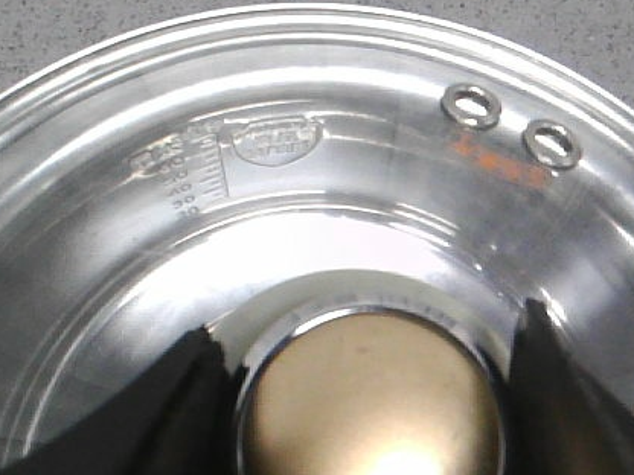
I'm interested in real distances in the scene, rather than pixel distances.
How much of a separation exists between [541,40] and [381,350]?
31.1 cm

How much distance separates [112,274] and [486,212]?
0.381 feet

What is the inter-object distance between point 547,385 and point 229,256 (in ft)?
0.53

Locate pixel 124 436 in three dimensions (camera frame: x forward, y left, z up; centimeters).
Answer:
(8.6, 2.1, -2.2)

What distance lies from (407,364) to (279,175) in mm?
135

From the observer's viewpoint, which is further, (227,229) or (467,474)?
(227,229)

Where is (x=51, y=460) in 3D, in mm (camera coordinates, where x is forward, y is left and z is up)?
(81, 27, -23)

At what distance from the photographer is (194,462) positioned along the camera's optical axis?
0.10 metres

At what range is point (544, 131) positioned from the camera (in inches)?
8.01

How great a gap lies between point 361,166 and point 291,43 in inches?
1.86

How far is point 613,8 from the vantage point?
0.39 metres

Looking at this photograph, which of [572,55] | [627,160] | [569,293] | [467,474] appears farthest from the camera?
[572,55]

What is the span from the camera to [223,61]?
0.675 feet

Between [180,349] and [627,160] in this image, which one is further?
[627,160]

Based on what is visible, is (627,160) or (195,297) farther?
(195,297)

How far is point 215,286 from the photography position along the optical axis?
9.96 inches

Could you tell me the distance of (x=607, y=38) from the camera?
38.0cm

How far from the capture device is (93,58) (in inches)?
7.84

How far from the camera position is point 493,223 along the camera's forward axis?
9.04 inches

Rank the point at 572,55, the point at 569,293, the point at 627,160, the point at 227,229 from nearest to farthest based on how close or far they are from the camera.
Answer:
the point at 627,160, the point at 569,293, the point at 227,229, the point at 572,55

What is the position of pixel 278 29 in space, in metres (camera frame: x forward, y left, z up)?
(0.203, 0.010, 0.056)

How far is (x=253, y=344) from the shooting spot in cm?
11.6

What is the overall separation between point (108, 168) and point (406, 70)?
0.09 m
